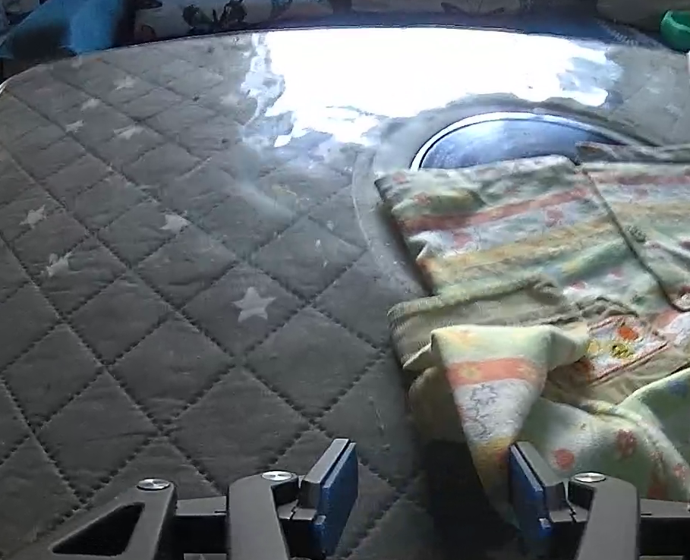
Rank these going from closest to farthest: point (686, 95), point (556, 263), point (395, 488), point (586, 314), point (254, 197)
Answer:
point (395, 488) < point (586, 314) < point (556, 263) < point (254, 197) < point (686, 95)

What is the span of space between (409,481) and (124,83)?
50.9cm

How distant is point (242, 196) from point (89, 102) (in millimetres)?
268

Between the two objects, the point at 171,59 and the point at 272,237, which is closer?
the point at 272,237

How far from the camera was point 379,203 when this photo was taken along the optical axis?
15.15 inches

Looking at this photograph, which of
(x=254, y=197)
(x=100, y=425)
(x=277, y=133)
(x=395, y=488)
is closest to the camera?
(x=395, y=488)

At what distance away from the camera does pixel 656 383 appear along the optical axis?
251mm

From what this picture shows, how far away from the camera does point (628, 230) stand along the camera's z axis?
36.2 cm

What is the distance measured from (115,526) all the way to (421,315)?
230 mm

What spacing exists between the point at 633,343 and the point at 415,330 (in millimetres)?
124

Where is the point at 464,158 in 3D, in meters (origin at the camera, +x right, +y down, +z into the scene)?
(0.091, -0.096, 0.429)

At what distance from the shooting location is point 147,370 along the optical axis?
28.6 cm

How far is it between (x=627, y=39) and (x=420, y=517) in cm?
185.8

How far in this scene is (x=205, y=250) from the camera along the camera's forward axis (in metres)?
0.35

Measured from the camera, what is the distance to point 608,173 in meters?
0.41

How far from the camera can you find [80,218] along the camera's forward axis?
1.258 ft

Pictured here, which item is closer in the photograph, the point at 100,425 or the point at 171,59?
the point at 100,425

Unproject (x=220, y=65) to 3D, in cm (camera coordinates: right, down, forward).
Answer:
(-13.9, -22.9, 56.8)

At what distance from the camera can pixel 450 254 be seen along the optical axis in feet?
1.12

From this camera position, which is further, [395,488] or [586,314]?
[586,314]

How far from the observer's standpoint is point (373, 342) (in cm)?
29.7

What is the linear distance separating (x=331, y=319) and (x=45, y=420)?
0.17 metres

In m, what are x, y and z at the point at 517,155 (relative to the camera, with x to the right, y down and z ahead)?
(0.137, -0.103, 0.435)
